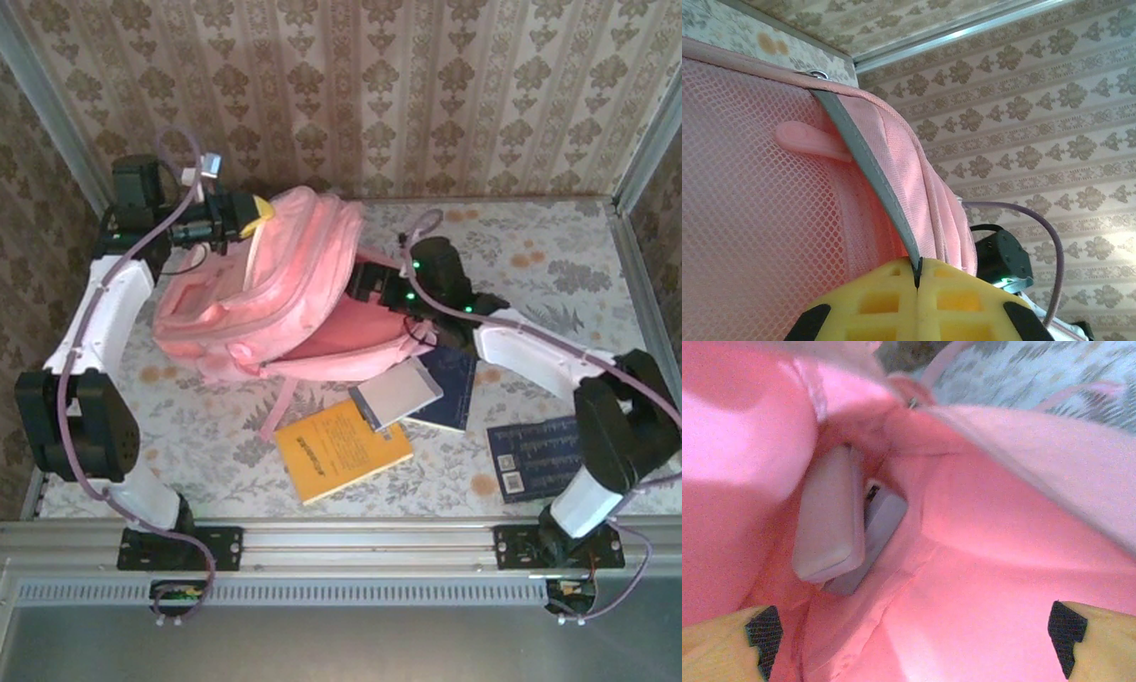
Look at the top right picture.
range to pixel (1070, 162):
75.0 centimeters.
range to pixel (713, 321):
8.3 centimeters.
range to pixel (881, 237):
11.4 centimeters.
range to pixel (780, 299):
9.4 centimeters.
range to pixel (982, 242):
30.5 centimeters.
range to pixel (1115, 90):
69.8 centimeters.
